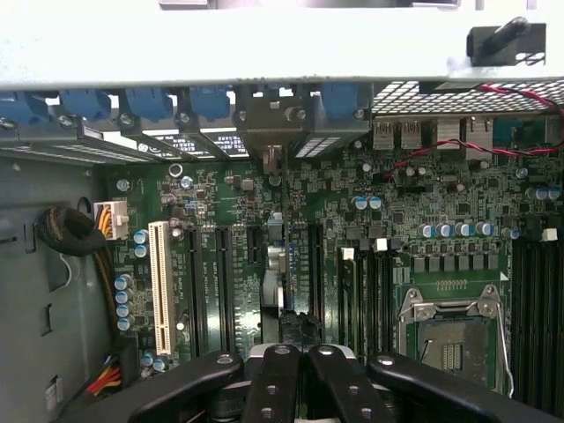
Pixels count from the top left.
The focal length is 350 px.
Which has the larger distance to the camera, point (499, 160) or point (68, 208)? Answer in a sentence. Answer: That would be point (499, 160).
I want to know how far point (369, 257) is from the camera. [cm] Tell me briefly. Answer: Roughly 23.3 centimetres.
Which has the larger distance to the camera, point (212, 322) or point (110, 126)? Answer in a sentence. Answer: It's point (212, 322).
